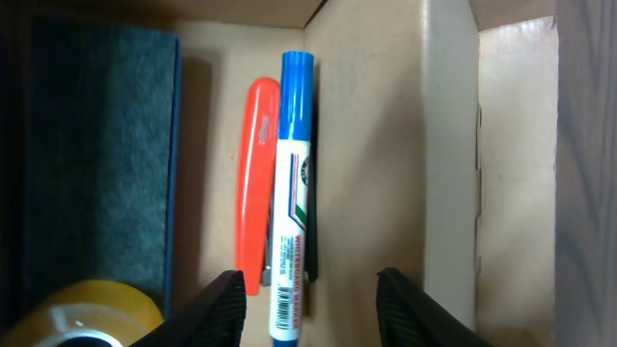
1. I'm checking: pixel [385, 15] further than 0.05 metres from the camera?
yes
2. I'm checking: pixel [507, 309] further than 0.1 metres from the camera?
yes
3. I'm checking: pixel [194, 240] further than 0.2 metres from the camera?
no
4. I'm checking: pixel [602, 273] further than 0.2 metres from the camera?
yes
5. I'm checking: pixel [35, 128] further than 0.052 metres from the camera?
yes
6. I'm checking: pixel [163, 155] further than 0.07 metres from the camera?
yes
